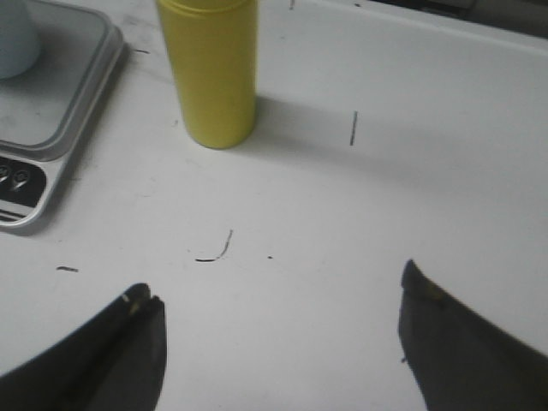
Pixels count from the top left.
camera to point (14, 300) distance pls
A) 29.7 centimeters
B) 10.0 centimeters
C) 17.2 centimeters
A) 29.7 centimeters

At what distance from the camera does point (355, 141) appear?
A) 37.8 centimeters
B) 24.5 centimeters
A) 37.8 centimeters

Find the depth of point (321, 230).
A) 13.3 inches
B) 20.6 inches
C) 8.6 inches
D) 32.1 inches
A) 13.3 inches

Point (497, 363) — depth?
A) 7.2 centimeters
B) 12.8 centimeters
A) 7.2 centimeters

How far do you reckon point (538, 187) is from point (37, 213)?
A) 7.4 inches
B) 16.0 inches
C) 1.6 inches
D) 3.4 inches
B) 16.0 inches

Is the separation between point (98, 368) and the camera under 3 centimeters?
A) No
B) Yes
A) No

